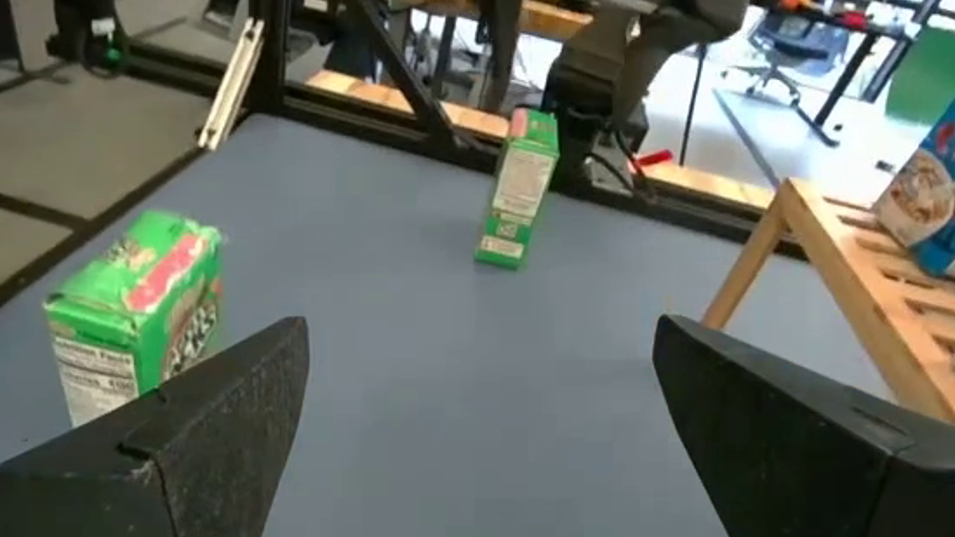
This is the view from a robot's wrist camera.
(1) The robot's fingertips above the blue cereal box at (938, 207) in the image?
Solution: no
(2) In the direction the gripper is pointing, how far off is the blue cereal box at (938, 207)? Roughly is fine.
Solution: approximately 0.19 m
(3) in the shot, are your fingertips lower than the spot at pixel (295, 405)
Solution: no
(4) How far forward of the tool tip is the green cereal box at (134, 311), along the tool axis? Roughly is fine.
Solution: approximately 0.11 m
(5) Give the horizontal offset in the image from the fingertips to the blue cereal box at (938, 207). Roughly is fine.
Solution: 0.25 m right
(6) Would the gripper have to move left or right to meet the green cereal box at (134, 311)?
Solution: left
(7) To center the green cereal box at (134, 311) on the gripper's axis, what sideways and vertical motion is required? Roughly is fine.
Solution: 0.14 m left, 0.05 m down
